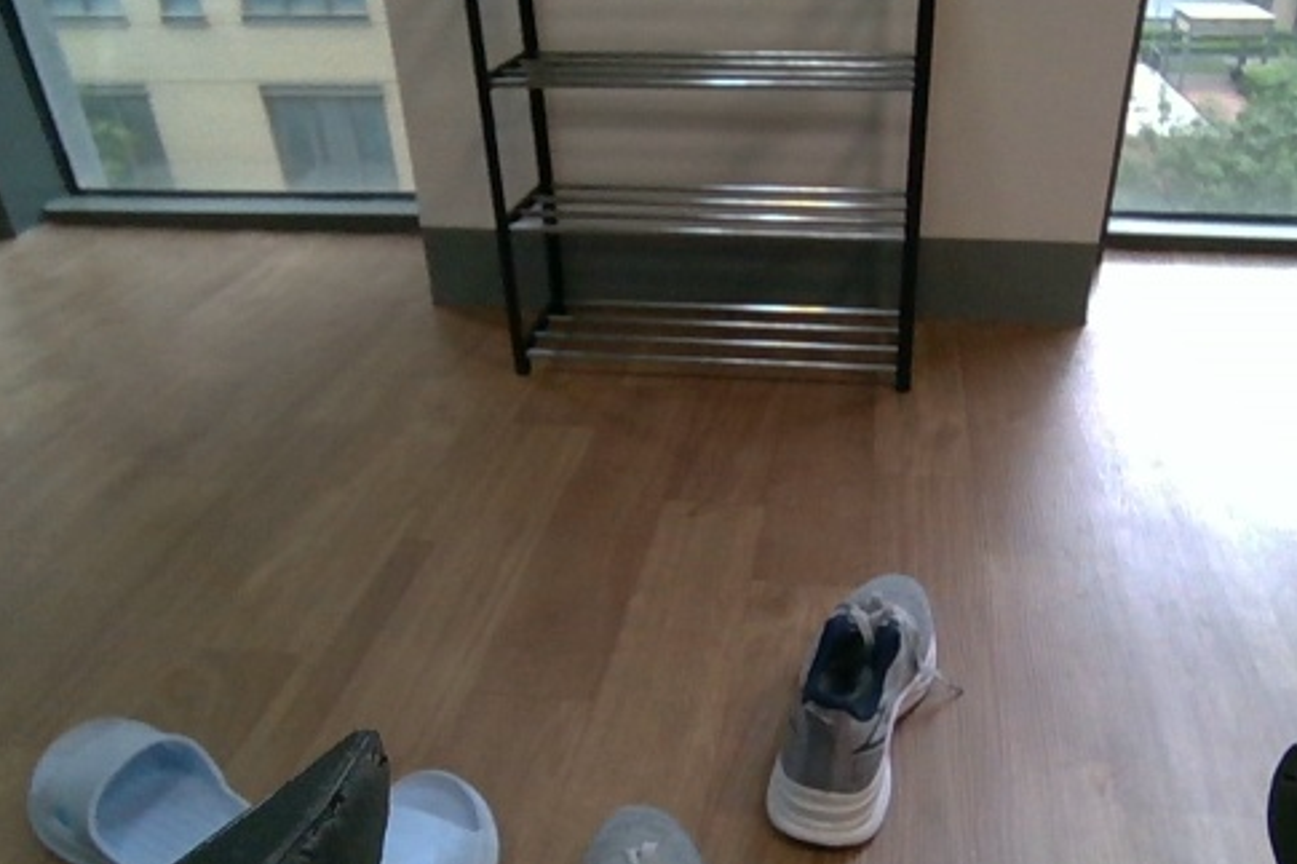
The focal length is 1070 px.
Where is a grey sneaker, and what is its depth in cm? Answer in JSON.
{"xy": [870, 672], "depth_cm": 72.2}
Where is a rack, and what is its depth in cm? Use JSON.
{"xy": [806, 333], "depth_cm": 148.7}
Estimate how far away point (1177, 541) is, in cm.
103.8
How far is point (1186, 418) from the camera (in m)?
1.258
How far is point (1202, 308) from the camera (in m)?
1.546
